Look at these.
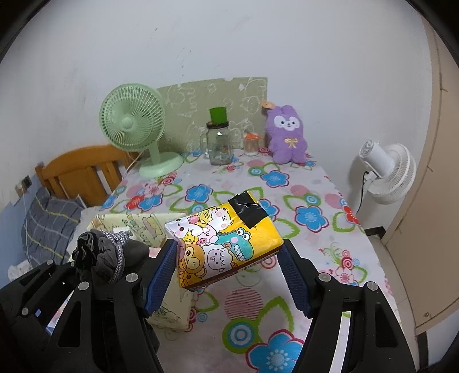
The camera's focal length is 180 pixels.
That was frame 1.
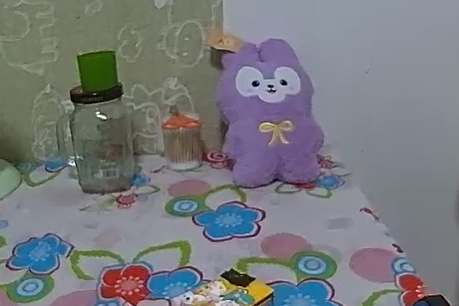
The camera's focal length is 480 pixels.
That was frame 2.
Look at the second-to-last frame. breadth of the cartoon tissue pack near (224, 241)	0.068 m.
